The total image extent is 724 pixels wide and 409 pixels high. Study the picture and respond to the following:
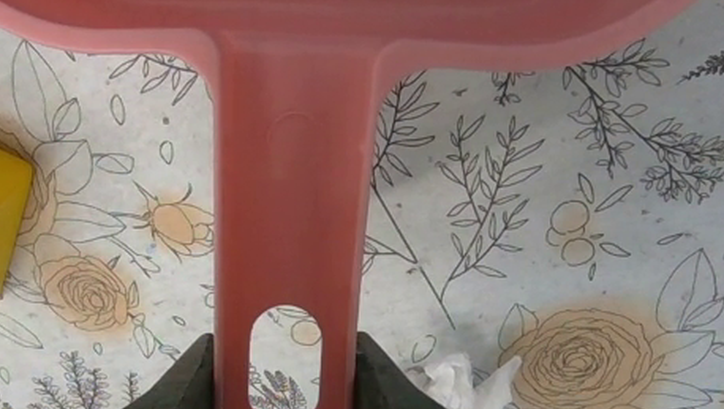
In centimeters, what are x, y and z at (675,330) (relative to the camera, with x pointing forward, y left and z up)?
(19.1, -8.4, -3.4)

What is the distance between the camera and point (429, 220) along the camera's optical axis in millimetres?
177

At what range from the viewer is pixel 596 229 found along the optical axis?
6.98 inches

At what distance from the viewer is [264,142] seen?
0.344 ft

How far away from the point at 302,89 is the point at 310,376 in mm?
120

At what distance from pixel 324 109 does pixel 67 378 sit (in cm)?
15.2

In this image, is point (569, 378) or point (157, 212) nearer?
point (157, 212)

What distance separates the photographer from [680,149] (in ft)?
0.548

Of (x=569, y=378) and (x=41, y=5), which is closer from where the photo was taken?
(x=41, y=5)

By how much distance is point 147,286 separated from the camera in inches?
7.44

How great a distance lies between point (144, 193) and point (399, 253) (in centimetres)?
6.9

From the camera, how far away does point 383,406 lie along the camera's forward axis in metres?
0.097

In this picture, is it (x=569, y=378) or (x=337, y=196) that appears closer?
(x=337, y=196)

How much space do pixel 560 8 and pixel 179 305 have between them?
0.418 feet

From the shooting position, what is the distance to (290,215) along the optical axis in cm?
10.8

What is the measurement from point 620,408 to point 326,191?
14.0 cm

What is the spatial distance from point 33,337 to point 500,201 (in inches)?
5.63

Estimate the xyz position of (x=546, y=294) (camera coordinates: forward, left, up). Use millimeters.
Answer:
(186, -48, -24)

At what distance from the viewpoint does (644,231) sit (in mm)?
177

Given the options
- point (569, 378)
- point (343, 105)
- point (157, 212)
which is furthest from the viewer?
point (569, 378)

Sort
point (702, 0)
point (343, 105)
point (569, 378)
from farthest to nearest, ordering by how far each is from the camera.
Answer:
point (569, 378)
point (702, 0)
point (343, 105)

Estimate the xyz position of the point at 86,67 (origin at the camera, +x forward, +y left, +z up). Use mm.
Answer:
(160, 66, 33)

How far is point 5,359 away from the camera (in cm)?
20.3
